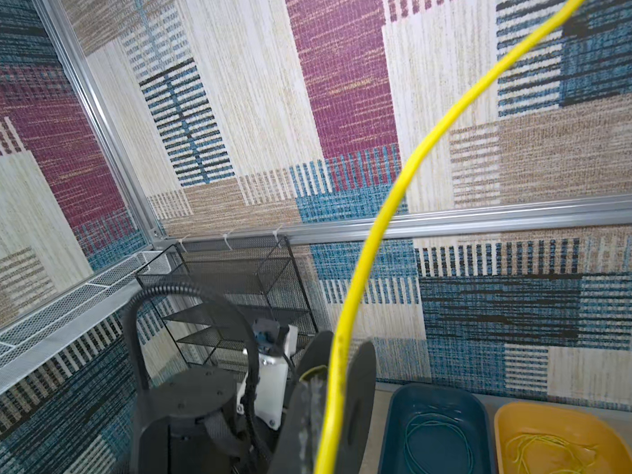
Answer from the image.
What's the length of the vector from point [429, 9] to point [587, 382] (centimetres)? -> approx. 65.7 cm
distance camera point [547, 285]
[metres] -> approx. 0.522 m
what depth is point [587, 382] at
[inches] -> approx. 22.2 in
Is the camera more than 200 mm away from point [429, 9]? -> yep
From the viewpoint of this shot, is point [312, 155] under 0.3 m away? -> nope
